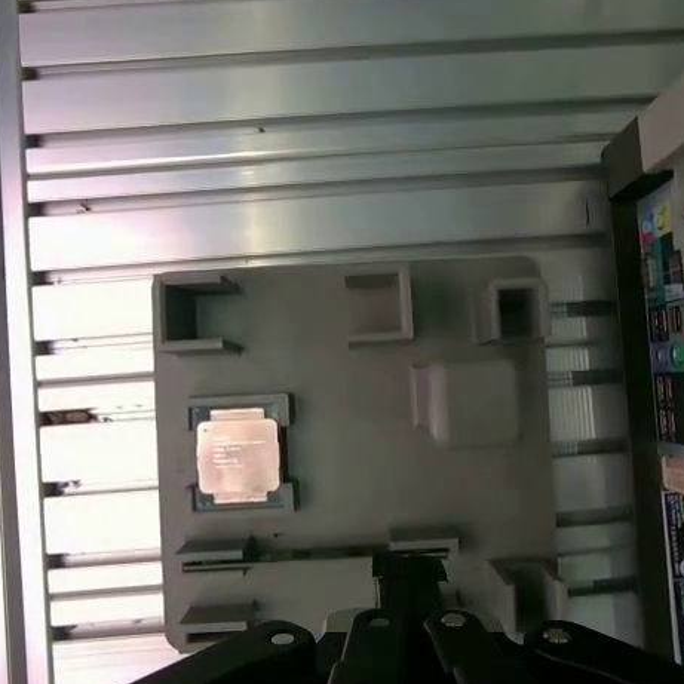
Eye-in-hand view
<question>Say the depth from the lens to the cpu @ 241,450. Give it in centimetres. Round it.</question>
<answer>about 31 centimetres</answer>
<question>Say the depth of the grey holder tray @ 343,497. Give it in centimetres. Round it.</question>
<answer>about 32 centimetres</answer>
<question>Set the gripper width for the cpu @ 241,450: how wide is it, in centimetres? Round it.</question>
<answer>about 4 centimetres</answer>
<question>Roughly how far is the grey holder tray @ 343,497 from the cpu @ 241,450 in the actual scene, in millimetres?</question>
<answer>about 62 millimetres</answer>
